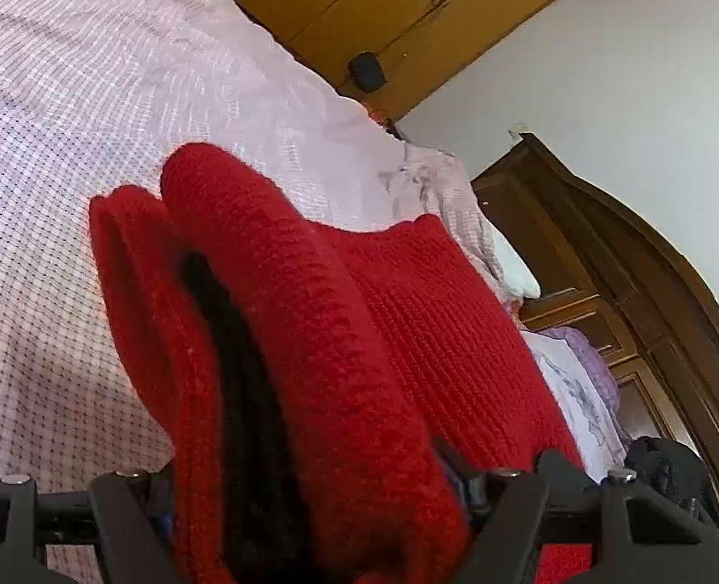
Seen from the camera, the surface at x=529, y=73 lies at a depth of 2.65 m.
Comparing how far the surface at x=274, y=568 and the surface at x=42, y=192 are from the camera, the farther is the surface at x=42, y=192.
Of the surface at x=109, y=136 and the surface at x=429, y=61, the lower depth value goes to the surface at x=109, y=136.
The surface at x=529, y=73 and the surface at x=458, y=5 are 0.58 m apart.
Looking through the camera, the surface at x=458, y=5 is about 2.72 m away.
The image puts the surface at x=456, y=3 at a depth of 2.71 m.
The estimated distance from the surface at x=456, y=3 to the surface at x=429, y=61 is 0.41 m.
